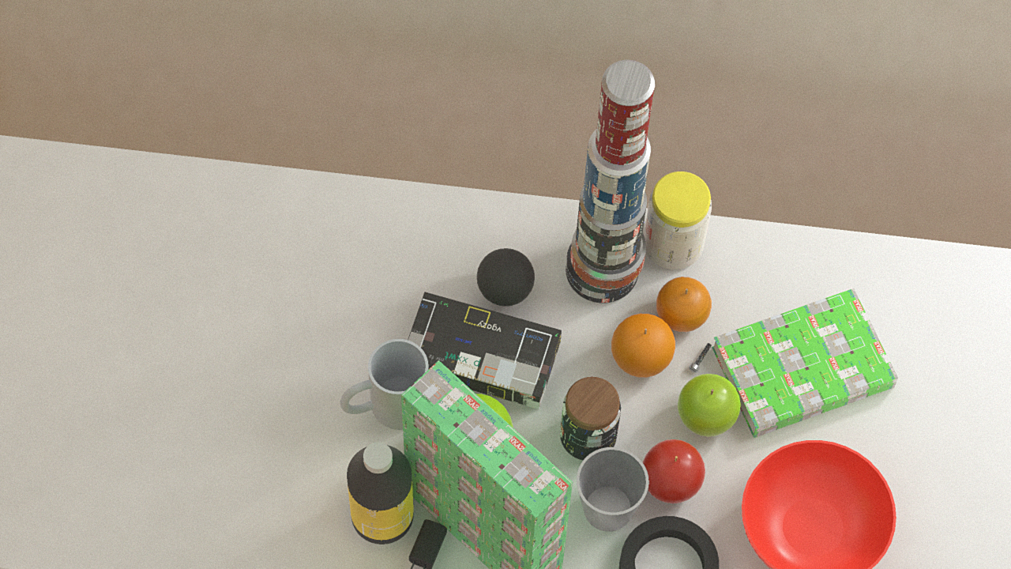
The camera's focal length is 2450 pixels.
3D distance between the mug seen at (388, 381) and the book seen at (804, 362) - 0.47 m.
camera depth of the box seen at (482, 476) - 2.45 m.
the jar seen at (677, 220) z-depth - 2.74 m.
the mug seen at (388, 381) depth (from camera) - 2.77 m.
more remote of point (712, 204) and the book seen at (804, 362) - Point (712, 204).
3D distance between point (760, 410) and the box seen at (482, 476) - 0.42 m.
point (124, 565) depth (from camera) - 2.68 m.
